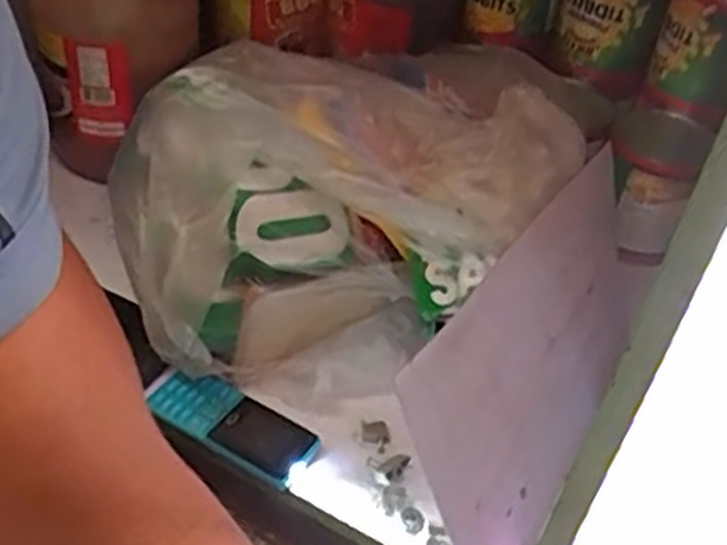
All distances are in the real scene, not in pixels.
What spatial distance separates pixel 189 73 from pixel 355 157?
0.132 m

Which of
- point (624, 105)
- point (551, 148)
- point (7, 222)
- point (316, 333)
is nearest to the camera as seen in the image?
point (7, 222)

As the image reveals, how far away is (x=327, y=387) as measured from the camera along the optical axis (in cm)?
64.1

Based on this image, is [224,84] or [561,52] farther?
[561,52]

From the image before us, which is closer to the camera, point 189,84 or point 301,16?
point 189,84

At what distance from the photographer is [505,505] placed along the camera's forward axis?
54.4cm

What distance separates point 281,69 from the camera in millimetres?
628

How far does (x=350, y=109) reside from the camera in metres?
0.592

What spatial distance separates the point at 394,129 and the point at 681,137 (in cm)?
37.6

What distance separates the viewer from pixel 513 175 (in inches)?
22.65

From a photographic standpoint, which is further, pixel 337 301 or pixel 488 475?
pixel 337 301

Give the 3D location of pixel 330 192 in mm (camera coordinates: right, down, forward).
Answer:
(-22, -54, 576)

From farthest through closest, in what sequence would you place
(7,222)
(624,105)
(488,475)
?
1. (624,105)
2. (488,475)
3. (7,222)

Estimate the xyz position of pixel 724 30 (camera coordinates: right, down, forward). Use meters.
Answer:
(0.340, -0.228, 0.809)

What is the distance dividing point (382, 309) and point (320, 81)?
181 millimetres

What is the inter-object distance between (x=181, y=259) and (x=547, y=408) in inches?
10.53

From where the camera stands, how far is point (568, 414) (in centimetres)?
61.4

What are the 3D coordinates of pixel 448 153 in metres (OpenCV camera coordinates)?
(0.057, -0.080, 0.578)

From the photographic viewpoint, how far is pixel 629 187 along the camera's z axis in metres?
0.797

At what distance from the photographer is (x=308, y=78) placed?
2.032 feet

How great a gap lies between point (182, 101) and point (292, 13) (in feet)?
1.211

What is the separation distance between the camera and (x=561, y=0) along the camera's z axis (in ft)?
2.809

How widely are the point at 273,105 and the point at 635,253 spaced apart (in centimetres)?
40.4
